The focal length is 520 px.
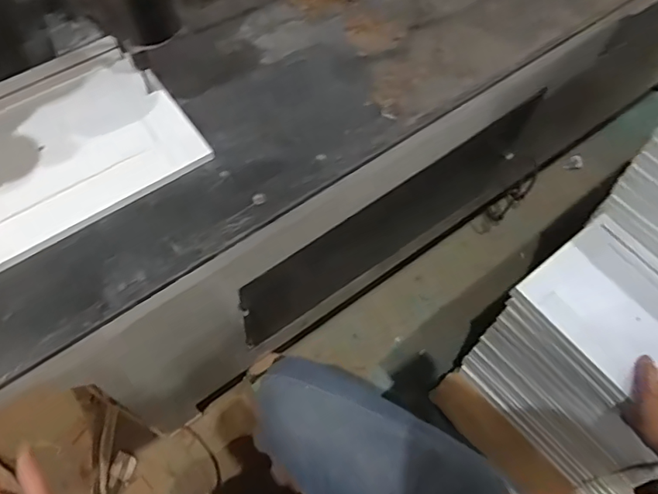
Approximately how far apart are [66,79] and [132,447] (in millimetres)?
811

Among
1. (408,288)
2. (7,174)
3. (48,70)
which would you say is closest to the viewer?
(7,174)

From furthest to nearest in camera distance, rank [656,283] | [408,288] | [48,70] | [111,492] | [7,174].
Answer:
[408,288] > [111,492] > [656,283] > [48,70] > [7,174]

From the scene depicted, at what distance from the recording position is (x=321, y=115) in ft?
1.93

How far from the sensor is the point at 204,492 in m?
1.08

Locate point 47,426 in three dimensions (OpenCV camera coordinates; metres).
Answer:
(-0.591, 0.376, 1.056)

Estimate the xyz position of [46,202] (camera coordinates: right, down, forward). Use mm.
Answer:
(-280, -45, 498)

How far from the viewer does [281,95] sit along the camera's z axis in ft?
1.96

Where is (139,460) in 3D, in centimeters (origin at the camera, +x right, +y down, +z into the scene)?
(-40.3, 45.2, 107.8)

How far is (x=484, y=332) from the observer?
0.92 metres

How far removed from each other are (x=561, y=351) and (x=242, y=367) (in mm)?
631

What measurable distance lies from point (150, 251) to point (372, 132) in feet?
0.89

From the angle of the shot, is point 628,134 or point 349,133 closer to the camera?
point 349,133

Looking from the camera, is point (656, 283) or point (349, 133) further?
point (656, 283)

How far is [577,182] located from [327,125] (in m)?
1.23

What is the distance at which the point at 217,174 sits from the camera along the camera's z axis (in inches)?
21.01

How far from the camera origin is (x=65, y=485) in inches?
41.21

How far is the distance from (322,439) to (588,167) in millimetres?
1239

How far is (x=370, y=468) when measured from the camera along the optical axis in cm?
61.2

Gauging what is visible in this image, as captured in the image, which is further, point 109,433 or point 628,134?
point 628,134

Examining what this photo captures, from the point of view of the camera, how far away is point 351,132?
1.900 feet

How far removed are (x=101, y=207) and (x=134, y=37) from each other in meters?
0.17

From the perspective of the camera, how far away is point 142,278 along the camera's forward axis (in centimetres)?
47.8
